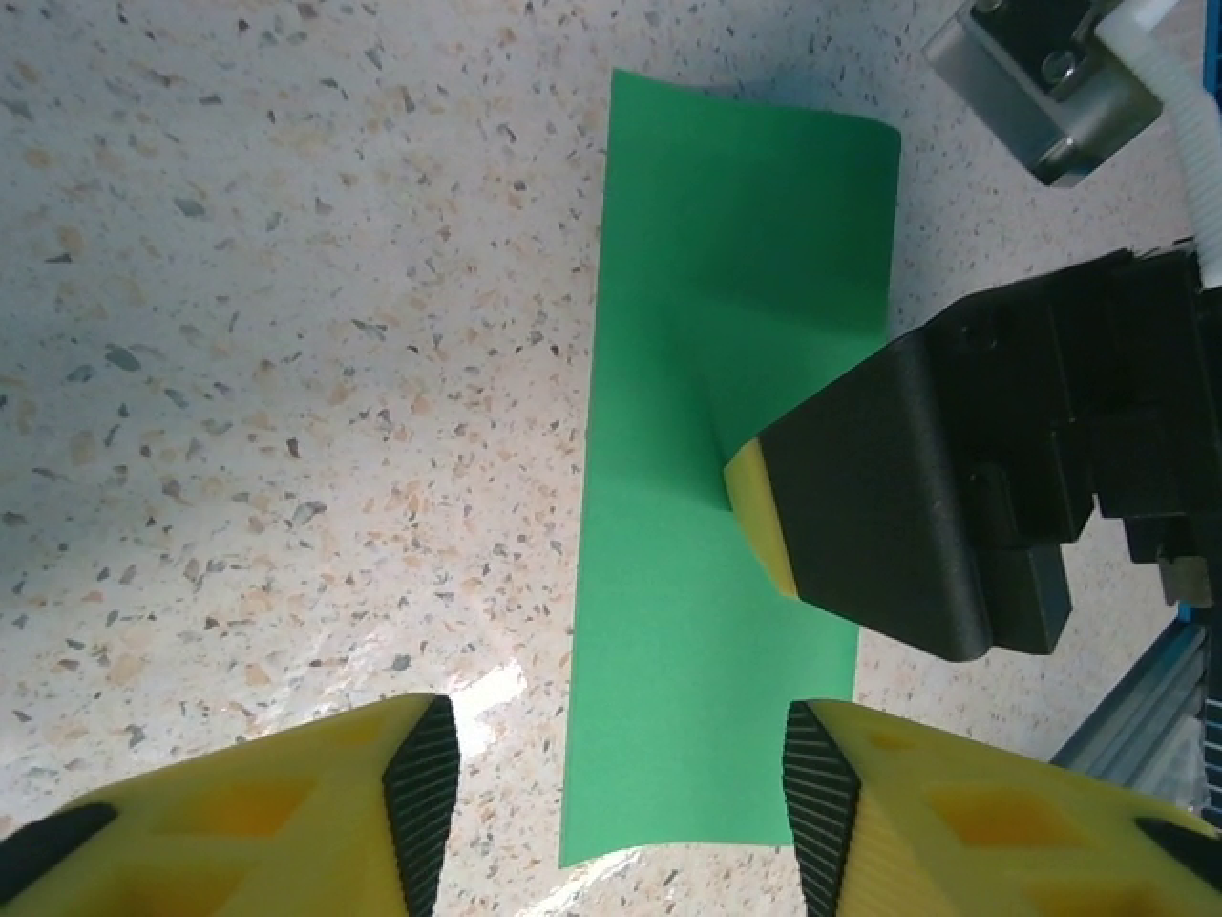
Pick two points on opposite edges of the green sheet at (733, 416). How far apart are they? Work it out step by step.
True size: about 20.6 cm
Opposite edges: (703, 841), (756, 106)
Size in the image = sqrt((756 - 703)^2 + (841 - 106)^2) = 737 px
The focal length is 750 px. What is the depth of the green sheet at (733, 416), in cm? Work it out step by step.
Distance = focal length * true size / size in the image = 750 * 20.6 / 737 = 21.0 cm
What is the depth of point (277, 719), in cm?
13.4
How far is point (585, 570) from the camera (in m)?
0.177
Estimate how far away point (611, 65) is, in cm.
16.9
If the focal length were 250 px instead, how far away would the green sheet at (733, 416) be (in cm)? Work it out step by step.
Distance = focal length * true size / size in the image = 250 * 20.6 / 737 = 7.0 cm
